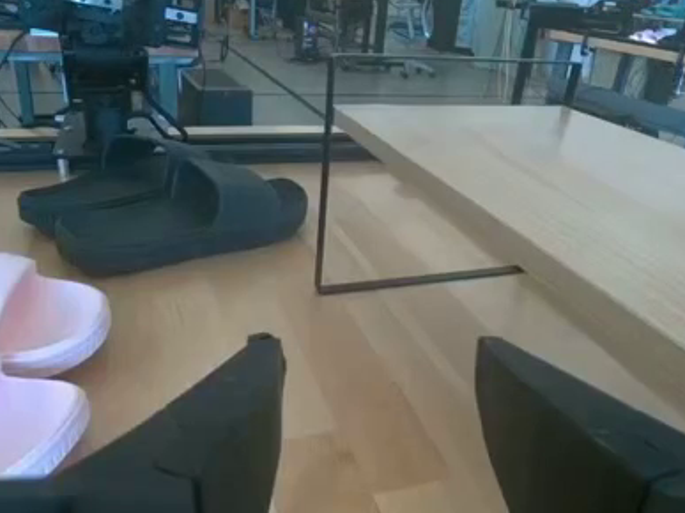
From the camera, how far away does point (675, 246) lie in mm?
218

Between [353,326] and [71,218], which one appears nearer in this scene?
[353,326]

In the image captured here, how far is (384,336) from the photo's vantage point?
0.41 m

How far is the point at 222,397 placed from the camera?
0.08 metres

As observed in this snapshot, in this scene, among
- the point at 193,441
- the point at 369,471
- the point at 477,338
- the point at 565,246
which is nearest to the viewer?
the point at 193,441

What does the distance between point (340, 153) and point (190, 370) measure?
0.49m

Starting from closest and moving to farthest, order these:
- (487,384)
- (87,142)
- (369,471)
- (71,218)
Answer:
(487,384), (369,471), (71,218), (87,142)

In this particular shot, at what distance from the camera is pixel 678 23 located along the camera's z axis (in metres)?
3.01

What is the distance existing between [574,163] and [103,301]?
29.2 cm

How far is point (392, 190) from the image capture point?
685 millimetres

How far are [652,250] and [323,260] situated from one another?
28.3 centimetres

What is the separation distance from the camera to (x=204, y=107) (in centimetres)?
240.8

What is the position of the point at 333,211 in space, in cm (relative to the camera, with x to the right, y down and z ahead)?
(-1.0, -4.7, 61.2)

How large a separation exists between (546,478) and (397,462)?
236mm

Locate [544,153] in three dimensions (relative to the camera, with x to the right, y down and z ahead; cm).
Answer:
(11.1, -5.7, 32.0)

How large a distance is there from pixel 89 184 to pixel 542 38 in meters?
3.50

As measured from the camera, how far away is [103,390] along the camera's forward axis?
1.082 feet

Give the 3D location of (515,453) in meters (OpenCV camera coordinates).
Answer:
(0.026, 0.030, 0.086)

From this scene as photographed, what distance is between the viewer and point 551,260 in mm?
203

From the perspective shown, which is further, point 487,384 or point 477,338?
point 477,338

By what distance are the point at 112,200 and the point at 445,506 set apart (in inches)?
15.38

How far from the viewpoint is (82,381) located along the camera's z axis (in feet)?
1.10
